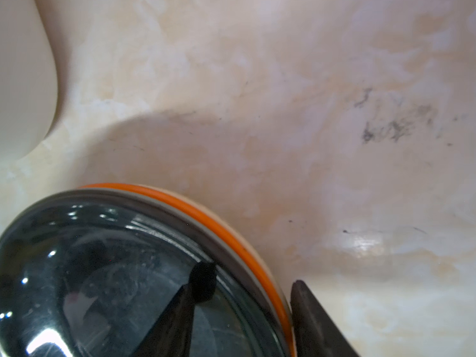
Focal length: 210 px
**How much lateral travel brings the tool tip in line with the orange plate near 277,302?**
1.4 centimeters right

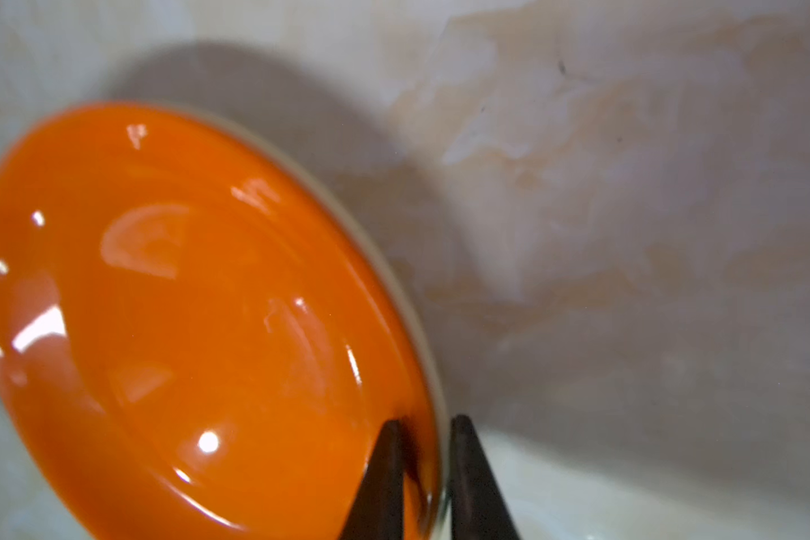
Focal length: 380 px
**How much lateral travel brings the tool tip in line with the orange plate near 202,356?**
6.8 centimeters left

